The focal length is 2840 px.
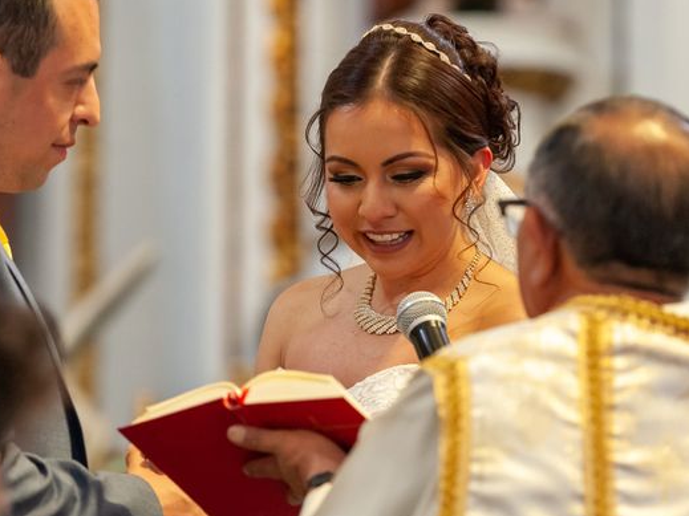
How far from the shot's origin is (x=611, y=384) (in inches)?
167

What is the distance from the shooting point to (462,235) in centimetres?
601

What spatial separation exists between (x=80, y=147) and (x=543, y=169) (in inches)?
510

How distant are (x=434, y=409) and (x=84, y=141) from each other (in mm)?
13160

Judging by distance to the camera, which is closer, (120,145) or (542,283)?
(542,283)

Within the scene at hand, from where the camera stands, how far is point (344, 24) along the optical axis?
17.2 meters

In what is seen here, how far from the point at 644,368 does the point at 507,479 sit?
11.5 inches

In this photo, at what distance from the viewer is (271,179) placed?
16.5 m

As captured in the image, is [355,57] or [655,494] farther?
[355,57]

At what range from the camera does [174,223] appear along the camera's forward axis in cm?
1717

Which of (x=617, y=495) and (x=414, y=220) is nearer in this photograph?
(x=617, y=495)

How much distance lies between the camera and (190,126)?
17.0 m

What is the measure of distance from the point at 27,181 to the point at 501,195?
1.17 m

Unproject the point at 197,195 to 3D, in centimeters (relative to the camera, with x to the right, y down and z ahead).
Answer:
(-87, -37, 1685)

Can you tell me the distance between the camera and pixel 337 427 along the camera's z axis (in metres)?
4.66

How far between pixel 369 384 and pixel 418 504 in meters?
1.42

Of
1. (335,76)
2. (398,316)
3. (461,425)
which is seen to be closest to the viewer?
(461,425)

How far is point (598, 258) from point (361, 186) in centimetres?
154

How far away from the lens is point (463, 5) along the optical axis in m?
16.9

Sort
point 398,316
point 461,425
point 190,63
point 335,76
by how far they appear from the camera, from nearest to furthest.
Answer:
point 461,425 → point 398,316 → point 335,76 → point 190,63

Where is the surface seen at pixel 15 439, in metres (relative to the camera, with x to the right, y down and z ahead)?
(-0.57, 0.32, 4.96)

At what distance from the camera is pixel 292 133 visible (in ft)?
53.8

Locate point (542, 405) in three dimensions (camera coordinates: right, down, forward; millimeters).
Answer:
(291, 217, 4191)
